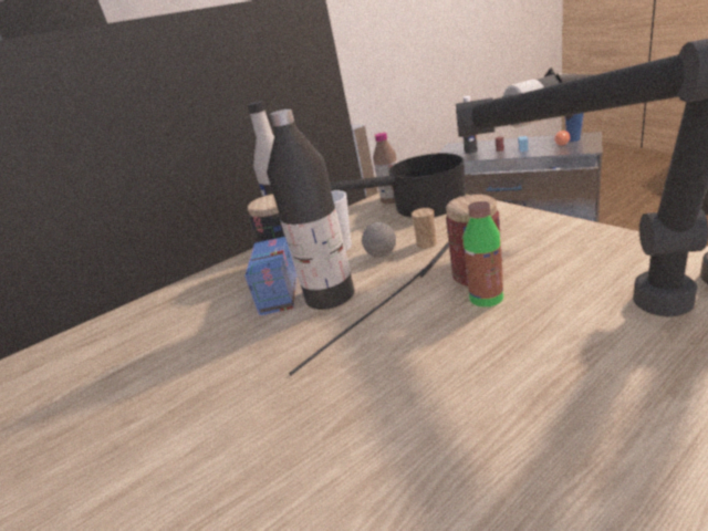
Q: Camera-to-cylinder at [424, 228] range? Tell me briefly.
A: 86.1cm, roughly.
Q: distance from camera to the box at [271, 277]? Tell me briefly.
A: That's 75.6cm.
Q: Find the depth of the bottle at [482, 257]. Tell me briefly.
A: It's about 63.8cm away.
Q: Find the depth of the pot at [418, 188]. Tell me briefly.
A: I'd say 97.7cm.
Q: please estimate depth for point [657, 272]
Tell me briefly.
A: Maybe 57.0cm.
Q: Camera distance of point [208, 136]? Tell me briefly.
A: The depth is 115.4cm.
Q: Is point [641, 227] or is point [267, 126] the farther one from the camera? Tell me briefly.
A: Point [267, 126], by depth.
